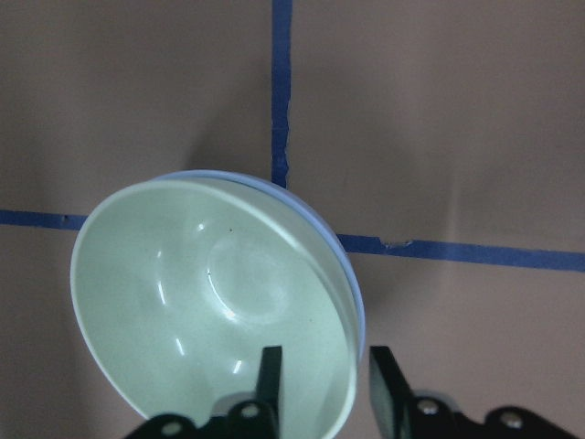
So how far away from us is the spot at pixel 71,170 in this picture?
a. 10.2 inches b. 15.5 inches c. 6.7 inches d. 4.4 inches
Answer:
a
Less than 20 inches between the lens and the spot at pixel 4,374?
a. No b. Yes
Answer:
b
Say the depth of the spot at pixel 495,235.
a. 8.4 inches b. 13.5 inches c. 21.6 inches
Answer:
a
Estimate how far the spot at pixel 501,351 lies from the spot at pixel 476,103 in the physical scene.
a. 5.2 inches b. 3.0 inches
Answer:
a
Estimate how far from the lens the spot at pixel 501,351 is.
a. 9.0 inches b. 5.3 inches c. 25.7 inches d. 15.2 inches
Answer:
a
What's the distance to the spot at pixel 476,103 from the camera position?
a. 5.1 inches b. 7.8 inches
Answer:
b
